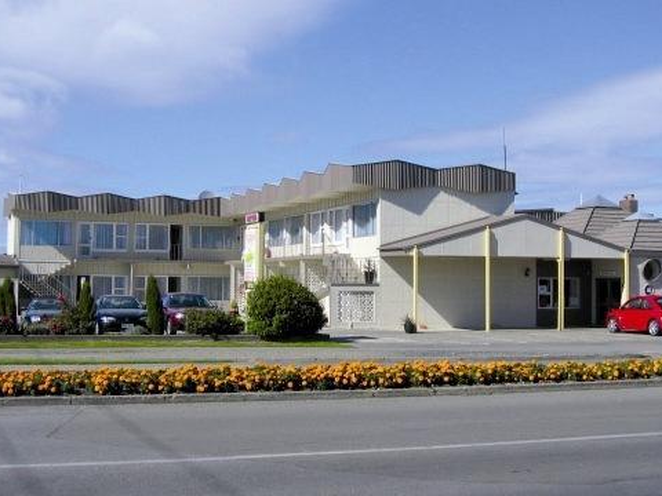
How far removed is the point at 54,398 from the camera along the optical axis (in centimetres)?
1398

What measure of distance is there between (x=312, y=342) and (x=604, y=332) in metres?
14.2

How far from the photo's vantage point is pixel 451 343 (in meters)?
29.3

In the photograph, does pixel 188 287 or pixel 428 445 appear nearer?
pixel 428 445

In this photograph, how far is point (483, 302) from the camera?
127 feet

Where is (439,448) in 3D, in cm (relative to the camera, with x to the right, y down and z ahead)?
(121, 224, 1049)

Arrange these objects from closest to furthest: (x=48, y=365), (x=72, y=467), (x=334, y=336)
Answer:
1. (x=72, y=467)
2. (x=48, y=365)
3. (x=334, y=336)

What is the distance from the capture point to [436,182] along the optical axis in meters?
39.1

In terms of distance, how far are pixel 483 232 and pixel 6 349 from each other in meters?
18.4

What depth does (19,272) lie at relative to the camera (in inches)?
2052

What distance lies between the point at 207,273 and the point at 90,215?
24.7 ft

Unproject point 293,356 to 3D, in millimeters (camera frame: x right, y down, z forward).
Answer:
(-946, 2706, 23603)

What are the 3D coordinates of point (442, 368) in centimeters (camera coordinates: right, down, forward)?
(190, 206, 1605)

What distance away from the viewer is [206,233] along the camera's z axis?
5741 cm

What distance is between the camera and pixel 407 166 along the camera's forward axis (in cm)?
3803

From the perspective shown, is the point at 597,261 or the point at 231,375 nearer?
the point at 231,375

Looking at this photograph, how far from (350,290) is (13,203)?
2458 centimetres

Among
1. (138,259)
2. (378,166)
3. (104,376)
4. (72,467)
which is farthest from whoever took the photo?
(138,259)

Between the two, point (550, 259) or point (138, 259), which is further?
point (138, 259)

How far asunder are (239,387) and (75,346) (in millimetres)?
12716

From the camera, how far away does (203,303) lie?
112 ft

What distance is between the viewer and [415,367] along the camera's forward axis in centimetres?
1605

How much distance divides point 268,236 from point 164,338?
2374cm
